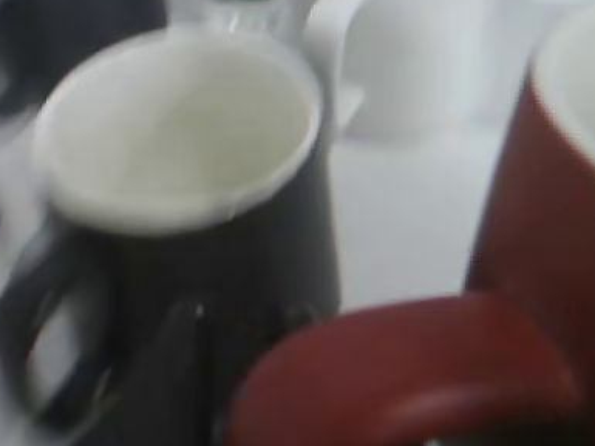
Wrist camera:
Input: camera to the spot at (6, 135) distance pls
Output: ~32.7 cm
Input: i need the depth for the spot at (240, 223)
Output: ~17.9 cm
Input: Tell me which of the spot at (19, 148) and the spot at (113, 340) is more distant from the lens.
Output: the spot at (19, 148)
Input: Could you check if the spot at (51, 0) is closer to the camera than 50 cm?
Output: yes
